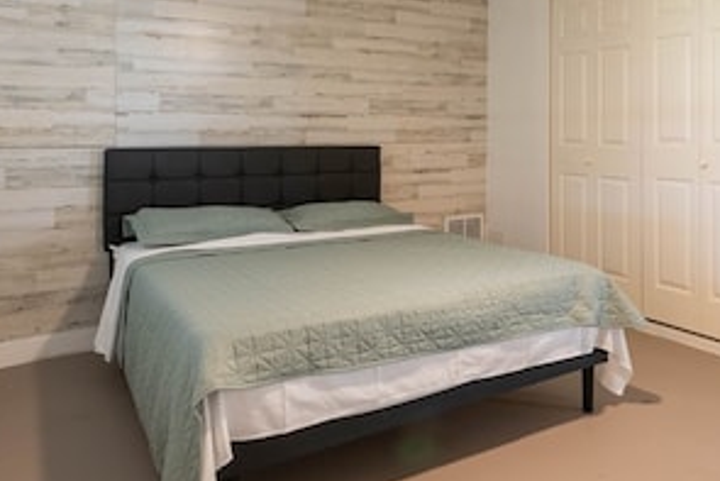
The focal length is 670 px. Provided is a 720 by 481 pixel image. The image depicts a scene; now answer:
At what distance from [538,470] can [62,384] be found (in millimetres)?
2347

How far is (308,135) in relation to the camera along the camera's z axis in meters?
4.46

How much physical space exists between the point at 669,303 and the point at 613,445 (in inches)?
57.1

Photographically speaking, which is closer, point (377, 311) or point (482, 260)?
point (377, 311)

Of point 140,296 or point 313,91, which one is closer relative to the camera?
point 140,296

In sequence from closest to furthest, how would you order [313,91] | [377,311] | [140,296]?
[377,311]
[140,296]
[313,91]

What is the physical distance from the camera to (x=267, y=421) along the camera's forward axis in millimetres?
2209

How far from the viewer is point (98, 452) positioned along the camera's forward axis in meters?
2.91

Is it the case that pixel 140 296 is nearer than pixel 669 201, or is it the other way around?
pixel 140 296

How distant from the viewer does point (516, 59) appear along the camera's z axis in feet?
15.3

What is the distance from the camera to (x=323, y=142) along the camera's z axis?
4.50 m

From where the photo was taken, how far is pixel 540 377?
267 centimetres

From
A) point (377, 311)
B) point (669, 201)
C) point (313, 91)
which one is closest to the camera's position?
point (377, 311)

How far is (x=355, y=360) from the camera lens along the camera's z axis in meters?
2.28

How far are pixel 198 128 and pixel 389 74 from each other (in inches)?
51.9

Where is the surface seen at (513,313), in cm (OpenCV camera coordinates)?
(59, 27, 254)

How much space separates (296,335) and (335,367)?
6.6 inches

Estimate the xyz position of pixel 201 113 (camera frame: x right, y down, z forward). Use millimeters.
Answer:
(-920, -784, 4152)

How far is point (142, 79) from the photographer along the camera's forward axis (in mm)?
3978

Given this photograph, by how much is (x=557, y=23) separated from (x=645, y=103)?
0.97 metres

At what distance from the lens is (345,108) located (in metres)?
4.52

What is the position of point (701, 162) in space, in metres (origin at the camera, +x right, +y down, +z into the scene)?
(1.87, -0.42, 3.38)

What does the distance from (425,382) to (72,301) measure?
238 cm
